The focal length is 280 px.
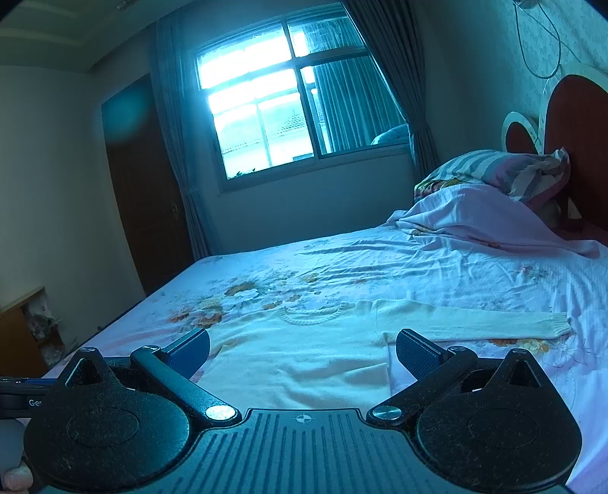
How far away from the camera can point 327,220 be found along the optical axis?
219.8 cm

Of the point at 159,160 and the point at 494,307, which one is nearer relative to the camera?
the point at 494,307

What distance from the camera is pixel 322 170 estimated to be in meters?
2.101

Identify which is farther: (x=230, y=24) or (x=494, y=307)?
(x=230, y=24)

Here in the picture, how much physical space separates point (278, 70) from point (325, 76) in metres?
0.403

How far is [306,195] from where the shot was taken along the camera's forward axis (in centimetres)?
217.1

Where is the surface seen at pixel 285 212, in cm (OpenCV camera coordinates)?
(-14.0, -39.9, 223.5)

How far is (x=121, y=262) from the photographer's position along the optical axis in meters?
2.542

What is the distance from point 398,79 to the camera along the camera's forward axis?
5.660 ft

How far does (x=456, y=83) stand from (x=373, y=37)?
0.735 metres

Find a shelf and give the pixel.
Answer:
[27,330]

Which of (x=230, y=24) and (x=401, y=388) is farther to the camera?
(x=230, y=24)

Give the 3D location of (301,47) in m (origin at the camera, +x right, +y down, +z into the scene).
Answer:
(-0.015, -1.852, 1.938)

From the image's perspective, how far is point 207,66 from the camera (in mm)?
2085

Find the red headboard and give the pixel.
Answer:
(573, 125)

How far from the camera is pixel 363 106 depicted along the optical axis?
2116 millimetres

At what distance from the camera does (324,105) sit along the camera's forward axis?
215.4 cm

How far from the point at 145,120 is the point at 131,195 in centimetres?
77.4

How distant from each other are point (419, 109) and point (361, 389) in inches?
80.87
